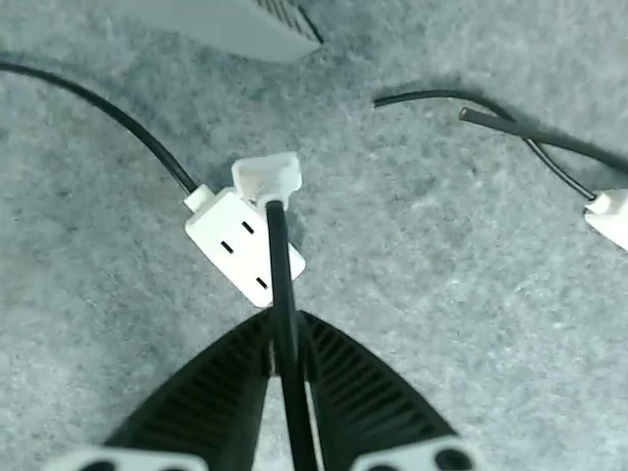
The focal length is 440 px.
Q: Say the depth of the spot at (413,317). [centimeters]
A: about 22.7 centimeters
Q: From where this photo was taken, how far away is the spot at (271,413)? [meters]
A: about 0.223 meters
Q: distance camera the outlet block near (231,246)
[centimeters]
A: about 18.5 centimeters
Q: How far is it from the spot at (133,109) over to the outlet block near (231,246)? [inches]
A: about 2.8 inches
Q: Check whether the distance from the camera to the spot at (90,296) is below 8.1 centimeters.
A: no
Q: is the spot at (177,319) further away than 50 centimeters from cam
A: no
